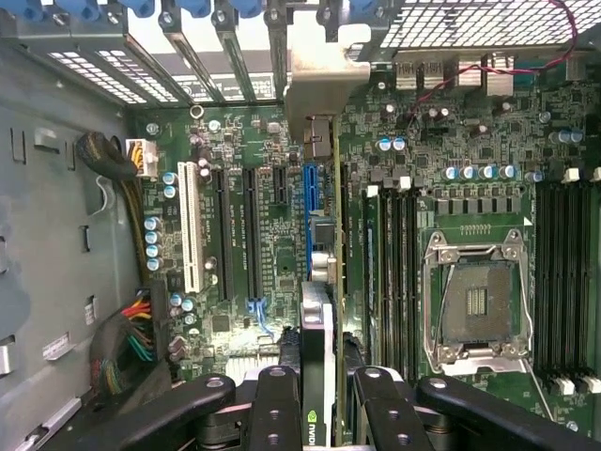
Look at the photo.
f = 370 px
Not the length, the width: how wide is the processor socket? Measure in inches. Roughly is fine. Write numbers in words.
Three inches
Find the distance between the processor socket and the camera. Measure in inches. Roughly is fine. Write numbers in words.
Ten inches
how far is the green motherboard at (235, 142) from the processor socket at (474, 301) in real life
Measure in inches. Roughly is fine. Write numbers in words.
Eight inches
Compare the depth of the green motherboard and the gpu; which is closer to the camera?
The gpu
